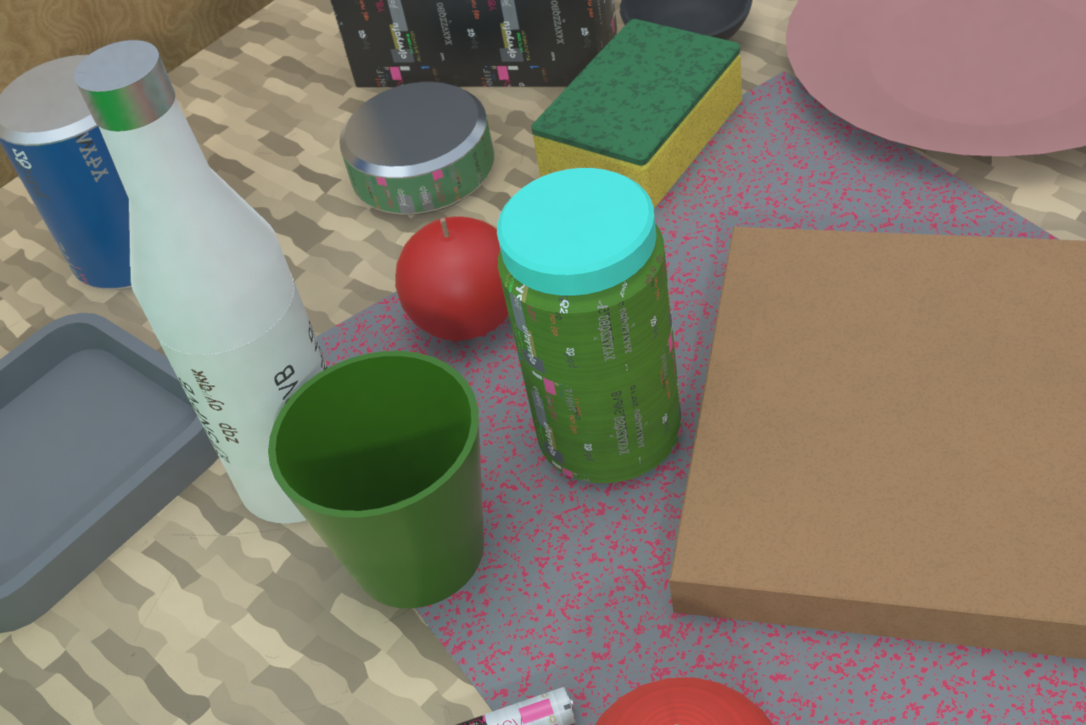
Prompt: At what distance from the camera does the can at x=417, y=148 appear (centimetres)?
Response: 72.6

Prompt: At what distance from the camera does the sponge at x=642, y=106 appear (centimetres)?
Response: 71.3

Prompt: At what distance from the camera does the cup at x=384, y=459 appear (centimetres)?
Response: 58.3

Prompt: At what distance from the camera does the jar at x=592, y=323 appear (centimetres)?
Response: 51.2

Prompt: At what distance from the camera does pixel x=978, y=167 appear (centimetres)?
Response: 70.3

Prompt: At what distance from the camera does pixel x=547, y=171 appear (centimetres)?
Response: 73.3

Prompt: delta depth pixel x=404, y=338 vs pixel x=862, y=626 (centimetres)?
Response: 15.5

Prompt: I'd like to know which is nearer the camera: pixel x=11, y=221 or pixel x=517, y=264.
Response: pixel x=517, y=264

